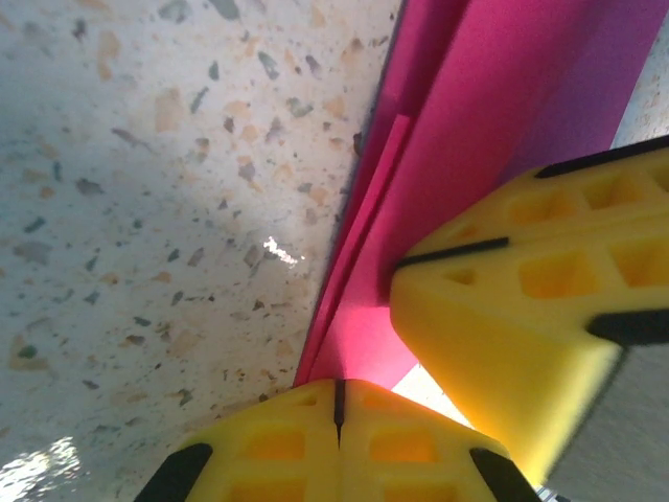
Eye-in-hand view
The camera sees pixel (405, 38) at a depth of 64 mm.
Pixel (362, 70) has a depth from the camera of 64 mm.
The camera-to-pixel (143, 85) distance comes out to 48 mm.
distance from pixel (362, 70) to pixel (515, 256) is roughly 39 mm
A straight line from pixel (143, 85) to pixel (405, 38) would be 40 mm long.
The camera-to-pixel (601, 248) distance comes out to 61 mm.
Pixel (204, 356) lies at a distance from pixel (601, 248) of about 66 mm.
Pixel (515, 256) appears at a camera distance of 67 mm.
